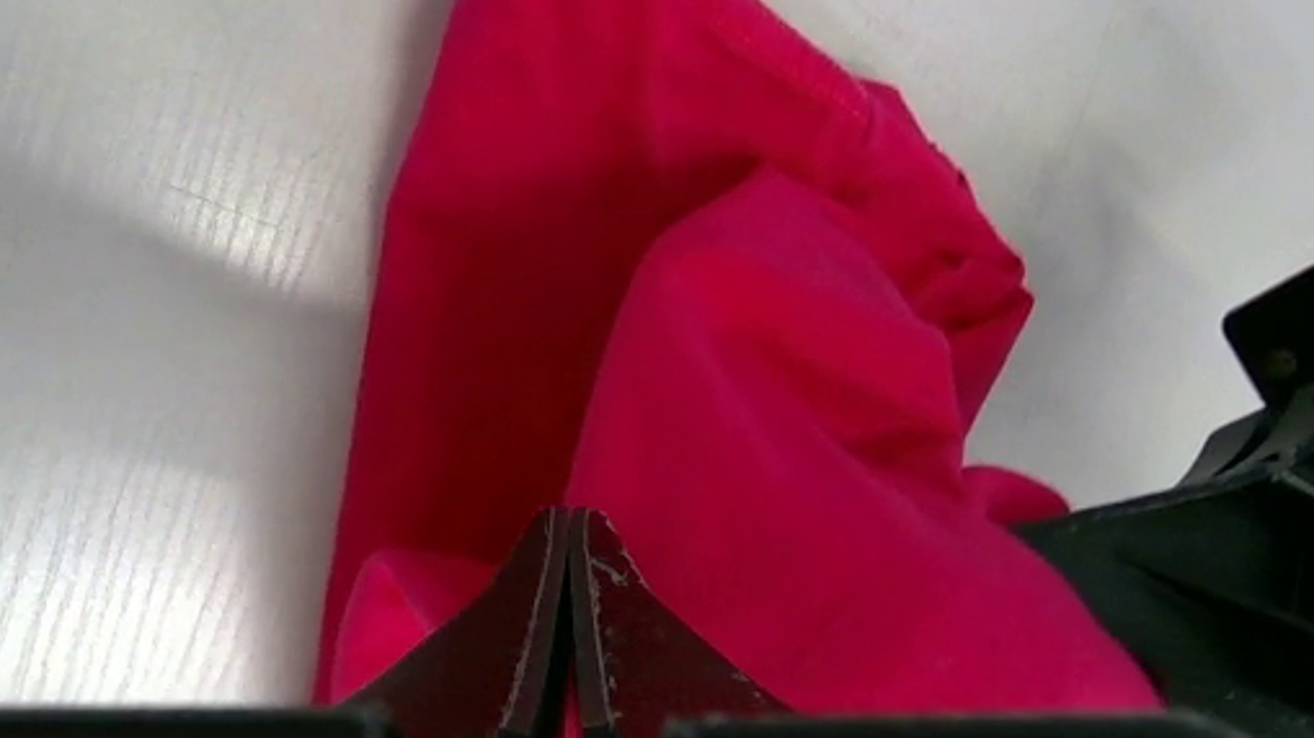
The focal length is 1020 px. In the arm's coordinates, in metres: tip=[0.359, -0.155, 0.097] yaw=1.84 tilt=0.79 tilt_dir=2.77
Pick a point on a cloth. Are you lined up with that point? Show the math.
Cloth: pixel (695, 298)
Spot straight below the gripper: (360, 412)
Offset right in the picture ≈ 0.055 m
Offset up in the picture ≈ 0.025 m
Picture right, in the arm's axes = (cos(yaw), sin(yaw)) = (cos(1.84), sin(1.84)) = (-0.266, 0.964)
Picture up, in the arm's axes = (-sin(yaw), cos(yaw)) = (-0.964, -0.266)
Move = offset right × picture right + offset up × picture up = 0.055 × (-0.266, 0.964) + 0.025 × (-0.964, -0.266) = (-0.039, 0.046) m
Goal = tip + move = (0.359, -0.155) + (-0.039, 0.046) = (0.320, -0.109) m
Distance to move = √((-0.039)² + 0.046²) = 0.060 m
Lined up (within 0.02 m)? 0.060 ≥ 0.02, so no
